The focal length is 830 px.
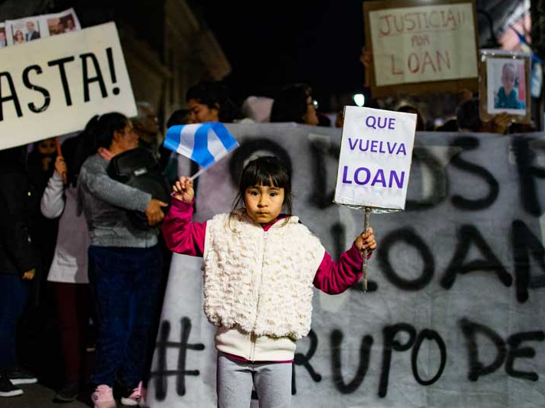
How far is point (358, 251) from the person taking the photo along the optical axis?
10.9ft

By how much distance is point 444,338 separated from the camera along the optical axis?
473 centimetres

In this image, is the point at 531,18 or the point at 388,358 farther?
the point at 531,18

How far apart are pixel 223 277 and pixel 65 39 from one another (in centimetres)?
296

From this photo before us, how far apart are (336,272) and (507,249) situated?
172 cm

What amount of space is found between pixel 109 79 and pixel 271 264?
2.78 m

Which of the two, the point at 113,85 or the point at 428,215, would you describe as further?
the point at 113,85

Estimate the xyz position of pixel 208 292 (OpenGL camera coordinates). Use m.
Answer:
(-0.27, -0.37, -3.46)

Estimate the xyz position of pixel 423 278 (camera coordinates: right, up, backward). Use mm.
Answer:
(869, -428, -4776)

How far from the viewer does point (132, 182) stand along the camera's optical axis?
485 centimetres

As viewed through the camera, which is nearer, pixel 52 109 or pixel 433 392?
pixel 433 392

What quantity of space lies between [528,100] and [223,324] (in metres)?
3.23

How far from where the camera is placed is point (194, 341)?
4.69 metres

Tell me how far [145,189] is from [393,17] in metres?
2.59

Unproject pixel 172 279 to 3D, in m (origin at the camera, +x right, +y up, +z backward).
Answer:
(-0.57, -0.43, -4.74)

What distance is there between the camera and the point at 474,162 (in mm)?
4850

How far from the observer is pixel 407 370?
4.72 metres

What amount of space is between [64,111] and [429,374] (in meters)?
2.94

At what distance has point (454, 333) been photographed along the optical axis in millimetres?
4733

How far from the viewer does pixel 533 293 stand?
4732 mm

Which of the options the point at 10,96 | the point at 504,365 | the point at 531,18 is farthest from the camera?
the point at 531,18

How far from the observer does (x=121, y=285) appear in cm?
481

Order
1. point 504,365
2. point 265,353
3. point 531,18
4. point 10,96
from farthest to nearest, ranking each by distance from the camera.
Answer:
point 531,18, point 10,96, point 504,365, point 265,353
